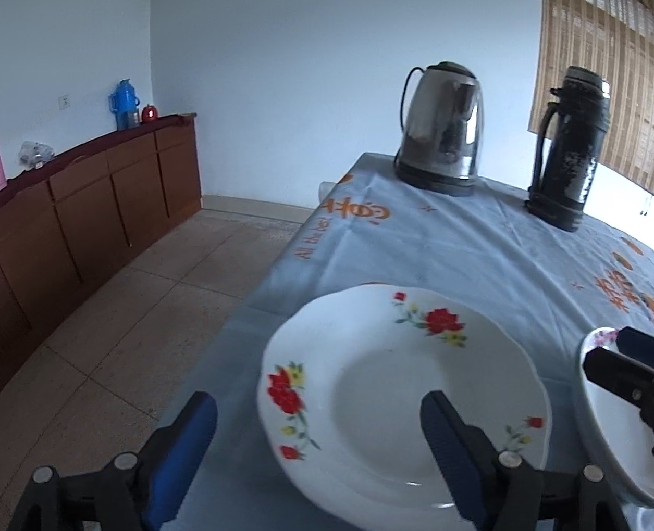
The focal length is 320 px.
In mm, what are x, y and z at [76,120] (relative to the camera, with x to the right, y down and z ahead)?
(-1566, -1016, 1423)

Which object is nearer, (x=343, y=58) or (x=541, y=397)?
(x=541, y=397)

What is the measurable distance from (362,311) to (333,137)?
1824 mm

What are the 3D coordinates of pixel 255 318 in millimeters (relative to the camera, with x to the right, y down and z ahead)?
(-55, 40, 239)

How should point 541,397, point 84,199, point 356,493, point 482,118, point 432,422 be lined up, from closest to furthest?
point 432,422 < point 356,493 < point 541,397 < point 482,118 < point 84,199

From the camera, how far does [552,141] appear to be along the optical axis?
0.471m

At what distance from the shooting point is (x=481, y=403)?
0.175m

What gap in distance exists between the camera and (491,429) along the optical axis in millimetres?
155

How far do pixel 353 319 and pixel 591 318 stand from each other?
294 millimetres

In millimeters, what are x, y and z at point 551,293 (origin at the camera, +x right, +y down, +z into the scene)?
(260, 23, 302)

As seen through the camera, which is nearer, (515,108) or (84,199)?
(84,199)

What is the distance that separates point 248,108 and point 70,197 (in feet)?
3.998

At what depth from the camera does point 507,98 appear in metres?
1.392

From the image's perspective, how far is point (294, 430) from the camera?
140mm

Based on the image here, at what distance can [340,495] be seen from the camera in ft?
0.370

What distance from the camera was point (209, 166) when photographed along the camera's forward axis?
86.60 inches

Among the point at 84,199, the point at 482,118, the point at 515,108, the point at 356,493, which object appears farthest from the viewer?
the point at 515,108

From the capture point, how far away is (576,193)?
0.456 meters

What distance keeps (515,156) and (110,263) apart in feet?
7.949

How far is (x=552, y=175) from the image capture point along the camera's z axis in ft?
1.581

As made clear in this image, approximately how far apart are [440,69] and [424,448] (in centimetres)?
56.1

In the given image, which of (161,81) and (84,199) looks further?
(161,81)

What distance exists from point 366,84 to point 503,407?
1.844 metres
